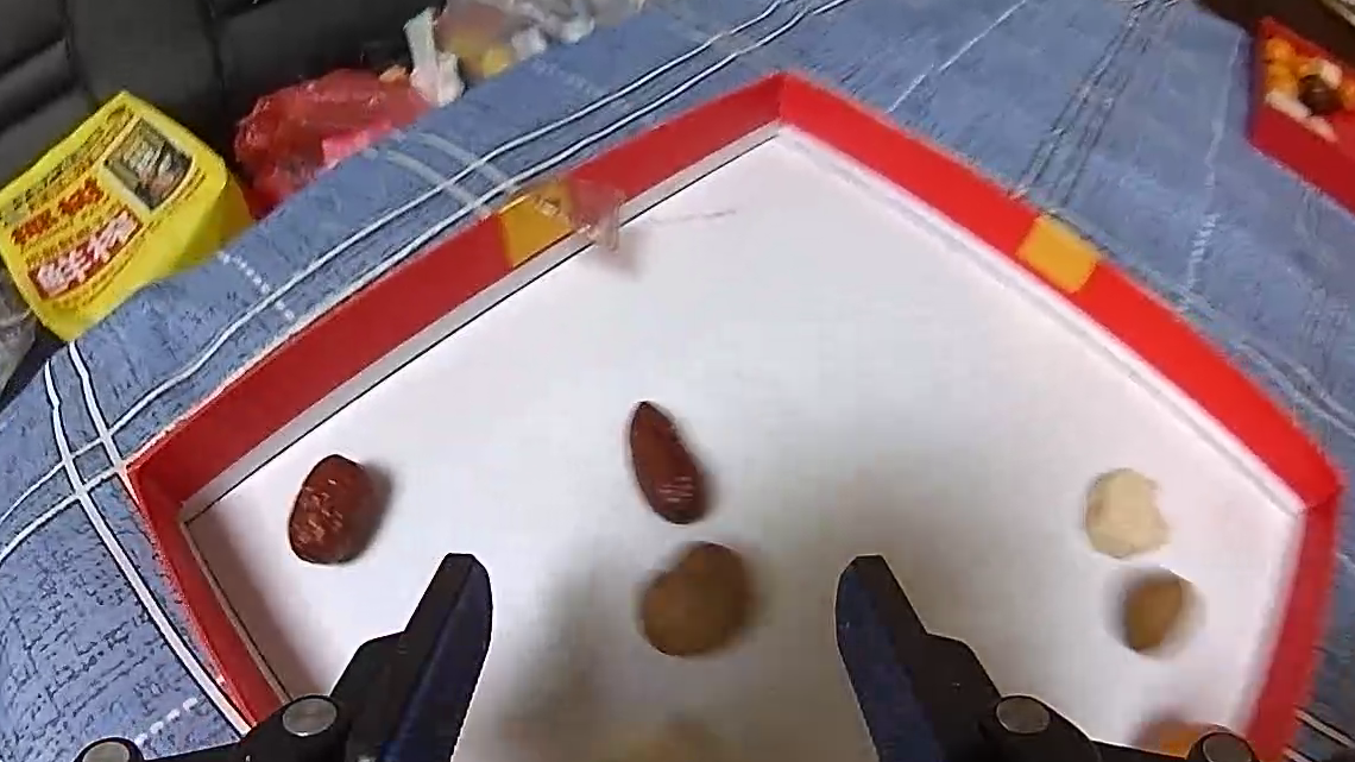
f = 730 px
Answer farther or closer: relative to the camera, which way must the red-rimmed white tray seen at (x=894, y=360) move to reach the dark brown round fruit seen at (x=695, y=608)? closer
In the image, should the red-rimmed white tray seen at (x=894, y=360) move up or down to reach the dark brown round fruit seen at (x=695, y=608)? down
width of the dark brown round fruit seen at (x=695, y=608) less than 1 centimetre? No
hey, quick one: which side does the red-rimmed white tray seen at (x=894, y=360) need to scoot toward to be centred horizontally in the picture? left
